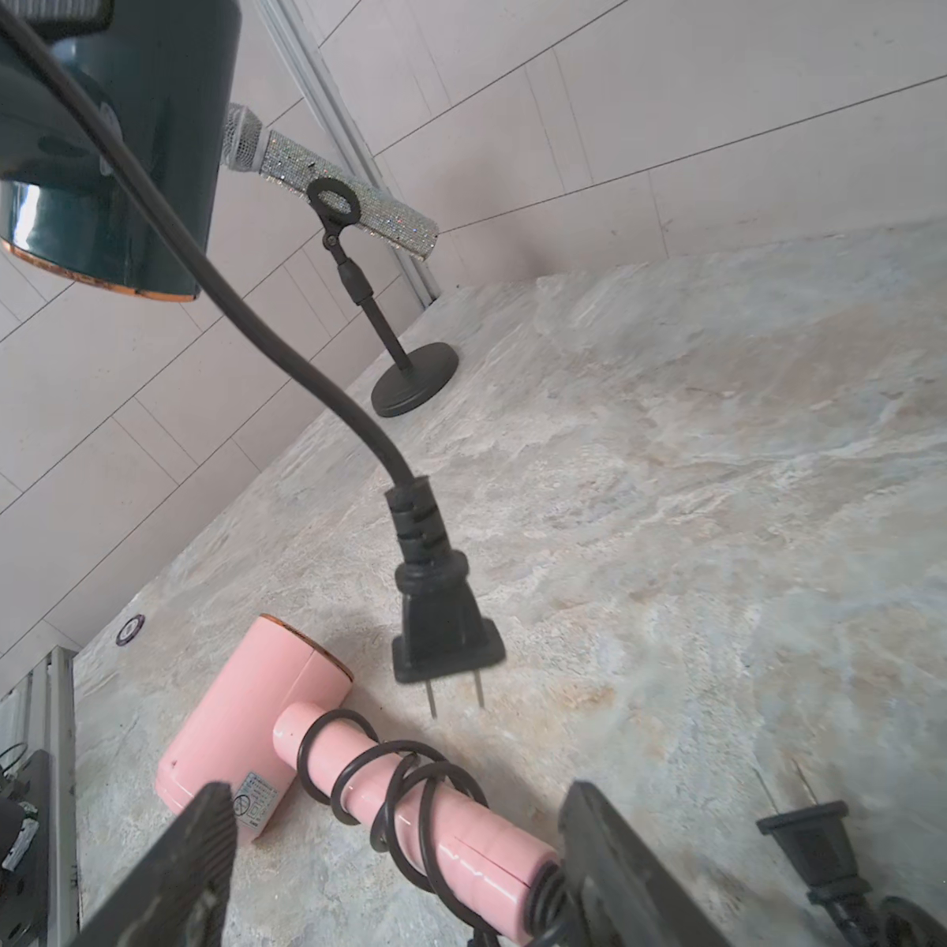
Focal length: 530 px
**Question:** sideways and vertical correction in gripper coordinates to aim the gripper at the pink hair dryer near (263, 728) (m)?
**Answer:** 0.077 to the left, 0.155 down

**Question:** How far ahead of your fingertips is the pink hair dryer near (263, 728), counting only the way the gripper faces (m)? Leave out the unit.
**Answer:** 0.155

